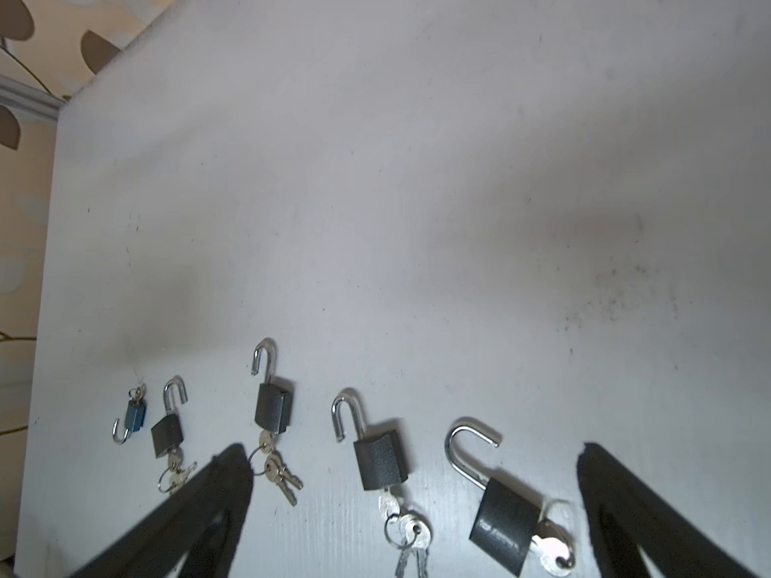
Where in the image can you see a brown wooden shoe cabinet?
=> Not in this picture
how far do the fingers have to go forward to get to the single key located at (553,552)
I need it in mm. No need to be exact.
=> 28 millimeters
